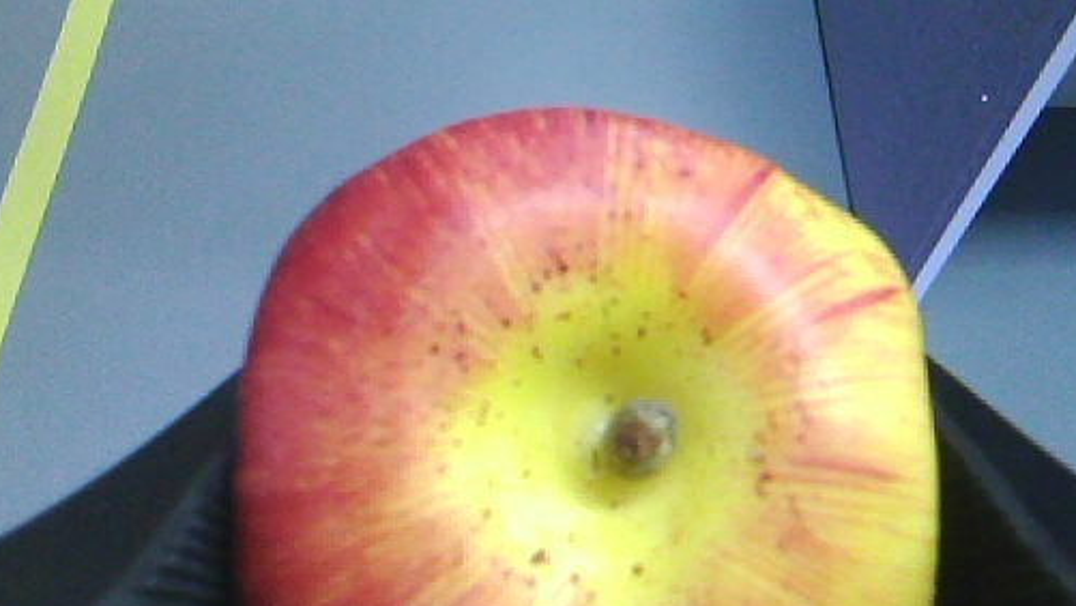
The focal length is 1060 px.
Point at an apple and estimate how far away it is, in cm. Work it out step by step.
Pixel: (587, 417)
Edges: (241, 405), (928, 405)
Apparent span = 928 − 241 = 687 px
Actual span ≈ 6.4 cm
Depth = focal length × actual span ÷ apparent span = 1060 × 6.4 ÷ 687 = 9.9 cm
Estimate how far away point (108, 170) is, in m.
1.258
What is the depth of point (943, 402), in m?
0.105
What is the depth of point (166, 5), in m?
1.405
